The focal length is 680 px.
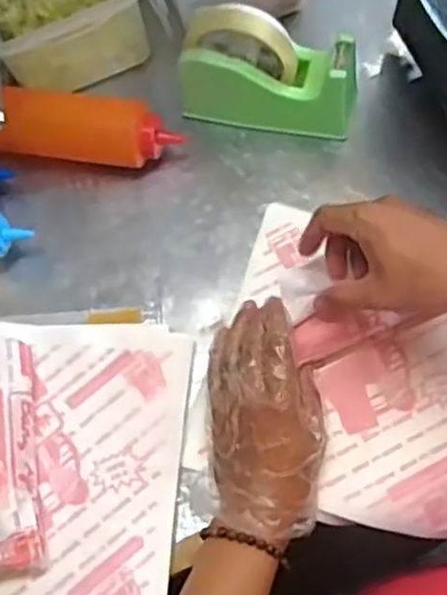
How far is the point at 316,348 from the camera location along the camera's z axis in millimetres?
562

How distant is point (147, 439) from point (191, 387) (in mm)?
58

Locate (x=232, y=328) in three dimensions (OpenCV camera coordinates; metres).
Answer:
(0.008, 0.026, 0.574)

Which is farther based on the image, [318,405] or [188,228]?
[188,228]

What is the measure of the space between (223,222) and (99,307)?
0.451ft

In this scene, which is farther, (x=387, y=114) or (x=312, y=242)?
(x=387, y=114)

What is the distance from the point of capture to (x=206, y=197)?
0.647 metres

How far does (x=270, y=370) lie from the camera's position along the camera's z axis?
0.524 meters

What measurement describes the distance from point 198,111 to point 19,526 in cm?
40.2

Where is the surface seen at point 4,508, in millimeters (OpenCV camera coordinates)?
(-169, 163, 529)

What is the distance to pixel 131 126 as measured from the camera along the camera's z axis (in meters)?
0.621

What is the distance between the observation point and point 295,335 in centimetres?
55.8

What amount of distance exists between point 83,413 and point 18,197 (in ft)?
0.719

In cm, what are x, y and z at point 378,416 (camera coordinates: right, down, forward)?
(13.2, 10.2, 57.1)

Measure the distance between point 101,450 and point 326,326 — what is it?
0.706ft

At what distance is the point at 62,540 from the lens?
1.817 ft

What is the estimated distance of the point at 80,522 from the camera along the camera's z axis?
556 mm

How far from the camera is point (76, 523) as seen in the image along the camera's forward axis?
0.557 metres

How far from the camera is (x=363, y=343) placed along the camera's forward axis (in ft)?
1.898

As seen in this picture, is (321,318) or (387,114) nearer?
(321,318)

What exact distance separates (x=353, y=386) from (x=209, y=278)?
16.3cm
